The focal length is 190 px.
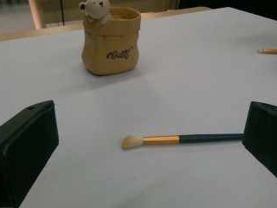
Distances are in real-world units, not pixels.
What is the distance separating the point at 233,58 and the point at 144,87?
0.198 m

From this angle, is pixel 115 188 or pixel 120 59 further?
pixel 120 59

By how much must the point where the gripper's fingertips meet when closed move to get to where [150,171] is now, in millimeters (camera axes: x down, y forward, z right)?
(56, 50, 6)

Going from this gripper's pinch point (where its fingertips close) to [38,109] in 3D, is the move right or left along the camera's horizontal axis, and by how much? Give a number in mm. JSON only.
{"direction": "left", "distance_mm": 47}

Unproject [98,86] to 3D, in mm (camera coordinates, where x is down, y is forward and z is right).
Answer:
(-22, 249, -53)

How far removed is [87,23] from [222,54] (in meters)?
0.256

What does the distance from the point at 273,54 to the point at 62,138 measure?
41.2 centimetres

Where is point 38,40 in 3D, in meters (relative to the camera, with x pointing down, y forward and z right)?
(-0.121, 0.349, -0.191)

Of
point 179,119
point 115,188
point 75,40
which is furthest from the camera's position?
point 75,40

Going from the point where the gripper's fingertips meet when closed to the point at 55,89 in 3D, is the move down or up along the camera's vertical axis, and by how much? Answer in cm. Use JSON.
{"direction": "up", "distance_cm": 2.0}

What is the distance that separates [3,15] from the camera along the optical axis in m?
2.495

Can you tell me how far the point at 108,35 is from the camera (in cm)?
23.3

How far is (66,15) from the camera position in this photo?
1.439 meters

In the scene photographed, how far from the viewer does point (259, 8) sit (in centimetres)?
112.3

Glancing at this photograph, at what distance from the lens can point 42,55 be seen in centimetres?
30.3

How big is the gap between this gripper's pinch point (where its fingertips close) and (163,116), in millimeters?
107

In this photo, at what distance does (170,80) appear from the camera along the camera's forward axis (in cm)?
27.3

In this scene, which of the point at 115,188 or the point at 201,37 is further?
the point at 201,37

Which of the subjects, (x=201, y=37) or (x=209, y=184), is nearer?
(x=209, y=184)

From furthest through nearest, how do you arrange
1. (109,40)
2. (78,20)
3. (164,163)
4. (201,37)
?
(78,20) > (201,37) > (109,40) > (164,163)

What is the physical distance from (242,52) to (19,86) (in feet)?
1.277

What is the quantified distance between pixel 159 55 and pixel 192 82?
90 mm

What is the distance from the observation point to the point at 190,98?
24.6 centimetres

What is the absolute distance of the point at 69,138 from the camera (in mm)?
180

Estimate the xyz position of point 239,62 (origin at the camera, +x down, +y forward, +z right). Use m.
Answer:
(-0.075, 0.340, 0.179)

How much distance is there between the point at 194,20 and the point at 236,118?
37.5 centimetres

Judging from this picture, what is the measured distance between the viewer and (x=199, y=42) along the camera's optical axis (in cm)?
39.4
